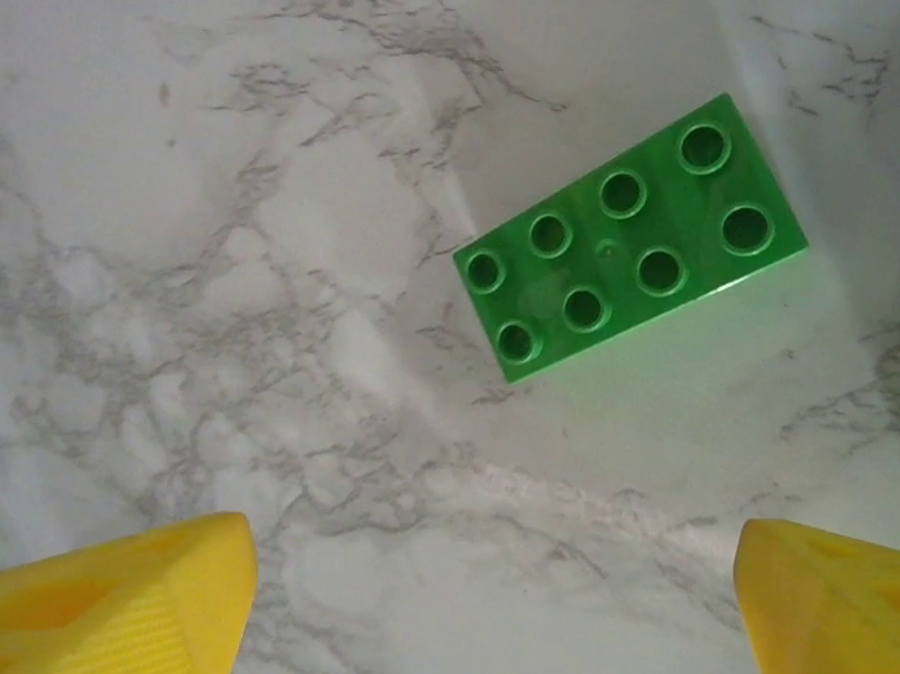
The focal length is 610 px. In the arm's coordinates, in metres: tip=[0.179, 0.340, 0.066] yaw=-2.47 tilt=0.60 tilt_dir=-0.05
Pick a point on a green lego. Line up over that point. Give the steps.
Green lego: at (629, 256)
Where the gripper would land: (604, 461)
Gap right in the picture ≈ 0.011 m
Gap up in the picture ≈ 0.046 m
Picture right, in the arm's axes = (cos(yaw), sin(yaw)) = (cos(-2.47), sin(-2.47)) = (-0.783, -0.622)
Picture up, in the arm's axes = (-sin(yaw), cos(yaw)) = (0.622, -0.783)
Move = gap right × picture right + gap up × picture up = 0.011 × (-0.783, -0.622) + 0.046 × (0.622, -0.783) = (0.020, -0.043) m
New position = tip + move = (0.179, 0.340) + (0.020, -0.043) = (0.199, 0.297) m
Distance to move = √(0.020² + (-0.043)²) = 0.047 m
Already lined up (within 0.02 m)? 0.047 ≥ 0.02, so no
